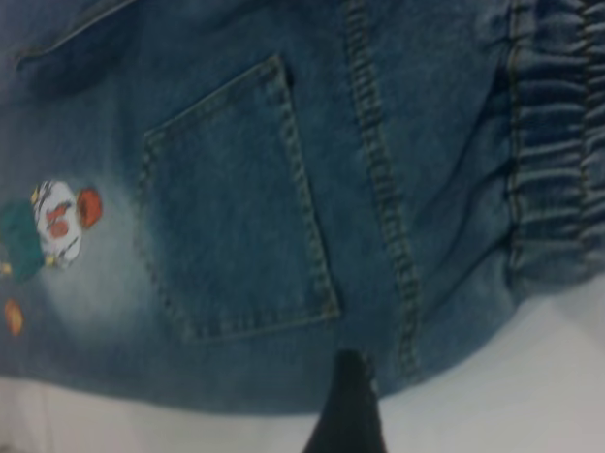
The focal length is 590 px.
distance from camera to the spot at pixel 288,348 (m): 0.28
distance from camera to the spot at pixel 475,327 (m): 0.22
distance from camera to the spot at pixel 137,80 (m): 0.33
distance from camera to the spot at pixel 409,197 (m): 0.23
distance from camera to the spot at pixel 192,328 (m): 0.33
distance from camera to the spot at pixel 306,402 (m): 0.28
